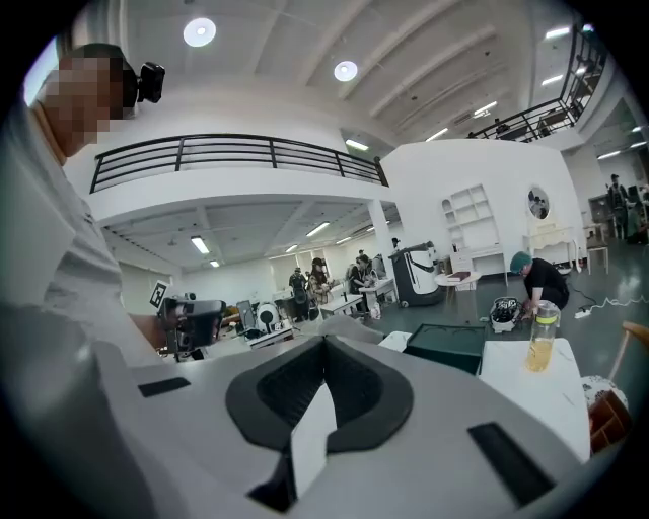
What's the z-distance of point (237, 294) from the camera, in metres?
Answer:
I'd estimate 5.695 m.
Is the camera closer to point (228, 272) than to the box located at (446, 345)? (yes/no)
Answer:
no
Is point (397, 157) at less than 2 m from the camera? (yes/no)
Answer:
no
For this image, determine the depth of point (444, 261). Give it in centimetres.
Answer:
252.0 cm, roughly.
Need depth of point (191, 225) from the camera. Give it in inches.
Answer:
Approximately 92.5 in.
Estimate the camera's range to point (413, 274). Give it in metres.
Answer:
Point (413, 274) sits about 2.422 m away.
